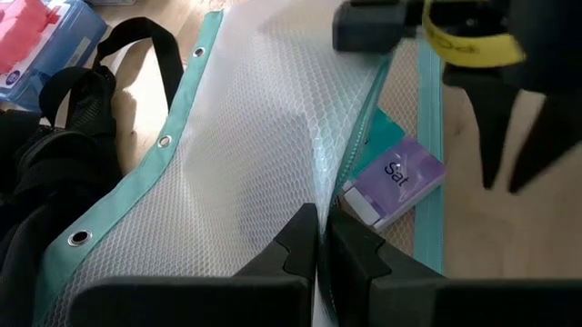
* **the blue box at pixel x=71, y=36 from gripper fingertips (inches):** 17
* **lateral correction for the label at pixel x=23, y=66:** left
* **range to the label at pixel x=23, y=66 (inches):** 14
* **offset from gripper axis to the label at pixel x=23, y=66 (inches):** left 13 and up 2
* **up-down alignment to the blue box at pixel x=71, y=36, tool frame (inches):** up 3
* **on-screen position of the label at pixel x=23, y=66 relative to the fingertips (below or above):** above
